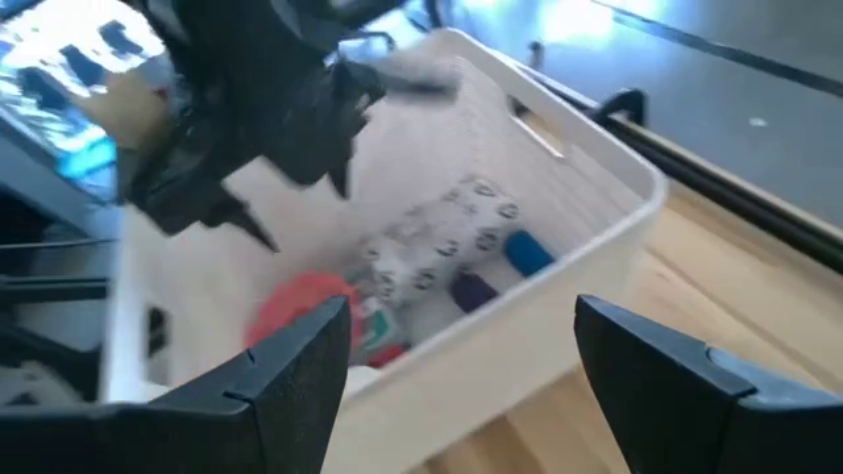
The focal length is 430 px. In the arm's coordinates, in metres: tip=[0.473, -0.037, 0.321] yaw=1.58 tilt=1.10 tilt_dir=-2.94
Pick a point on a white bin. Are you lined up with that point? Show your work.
White bin: pixel (589, 191)
Going straight down, the gripper lands: below the image
Error right in the image ≈ 0.058 m
Error up in the image ≈ 0.182 m
Image right, in the arm's axes = (cos(yaw), sin(yaw)) = (cos(1.58), sin(1.58)) = (-0.009, 1.000)
Image up, in the arm's axes = (-sin(yaw), cos(yaw)) = (-1.000, -0.009)
Move = error right × image right + error up × image up = 0.058 × (-0.009, 1.000) + 0.182 × (-1.000, -0.009) = (-0.183, 0.056) m
Target = tip + move = (0.473, -0.037) + (-0.183, 0.056) = (0.290, 0.019) m
Distance to move = √((-0.183)² + 0.056²) = 0.191 m
Lined up (within 0.02 m)? 0.191 ≥ 0.02, so no
